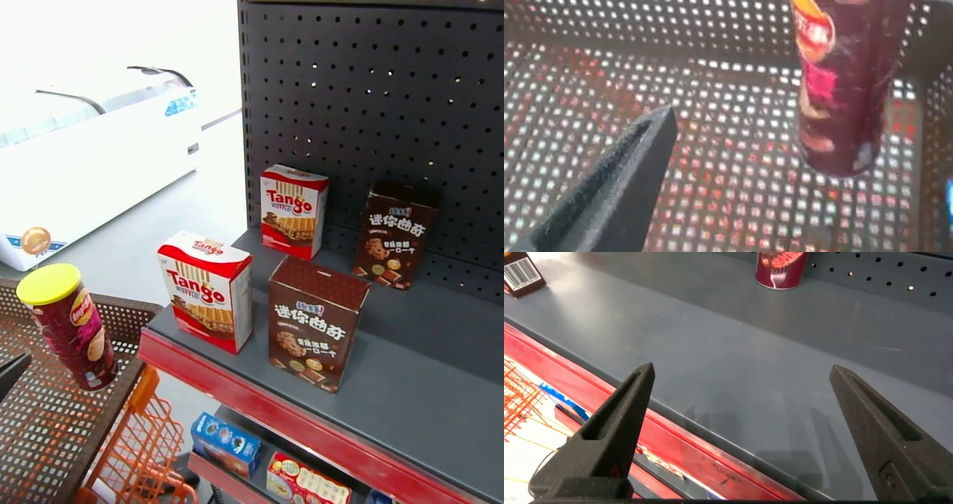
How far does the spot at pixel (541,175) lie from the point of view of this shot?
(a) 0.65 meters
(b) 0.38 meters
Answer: (b) 0.38 meters
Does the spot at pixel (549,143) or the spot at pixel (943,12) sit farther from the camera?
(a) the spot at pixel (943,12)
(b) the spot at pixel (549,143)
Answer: (b) the spot at pixel (549,143)
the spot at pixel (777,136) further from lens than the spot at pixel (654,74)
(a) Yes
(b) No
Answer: (b) No
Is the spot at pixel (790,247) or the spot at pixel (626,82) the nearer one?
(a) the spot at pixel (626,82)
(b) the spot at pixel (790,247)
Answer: (b) the spot at pixel (790,247)
